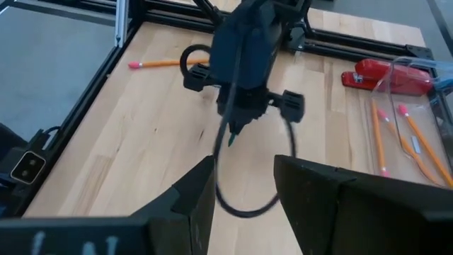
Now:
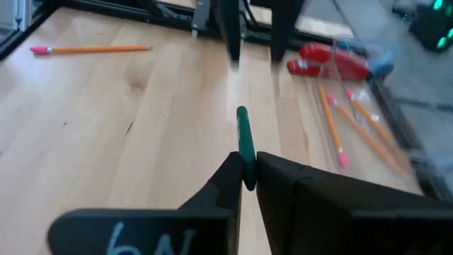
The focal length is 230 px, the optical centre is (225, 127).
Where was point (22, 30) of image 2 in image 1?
[120, 46]
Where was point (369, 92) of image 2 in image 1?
[427, 108]
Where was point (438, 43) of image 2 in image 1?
out of view
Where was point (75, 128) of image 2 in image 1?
[162, 133]
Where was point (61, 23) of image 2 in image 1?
[146, 38]
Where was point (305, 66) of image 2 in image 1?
[360, 79]
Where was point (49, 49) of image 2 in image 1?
[140, 64]
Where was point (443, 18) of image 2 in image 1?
out of view
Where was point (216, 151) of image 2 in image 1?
[269, 160]
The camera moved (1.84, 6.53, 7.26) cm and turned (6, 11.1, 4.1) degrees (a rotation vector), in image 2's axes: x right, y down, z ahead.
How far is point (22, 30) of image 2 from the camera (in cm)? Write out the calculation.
Same point in image 1: (120, 46)
Lens distortion: small
Without the rotation = (120, 46) rotated by (-6, -11.1, -4.1) degrees = (59, 74)
Disparity in y = 74 − 30 = 44 px
Pixels from centre = 74 − 127 = -53 px
Depth = (focal length × move down − pixels from centre × move ahead) ÷ disparity = (230 × 6.53 − (-53) × 7.26) ÷ 44 = (1501.9 − (-384.78)) ÷ 44 = 1886.68 ÷ 44 = 42.9 cm
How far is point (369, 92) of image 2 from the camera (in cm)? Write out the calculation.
Same point in image 1: (427, 108)
Lens distortion: small
Without the rotation = (427, 108) rotated by (-6, -11.1, -4.1) degrees = (357, 122)
Disparity in y = 122 − 92 = 30 px
Pixels from centre = 122 − 127 = -5 px
Depth = (focal length × move down − pixels from centre × move ahead) ÷ disparity = (230 × 6.53 − (-5) × 7.26) ÷ 30 = (1501.9 − (-36.3)) ÷ 30 = 1538.2 ÷ 30 = 51.3 cm
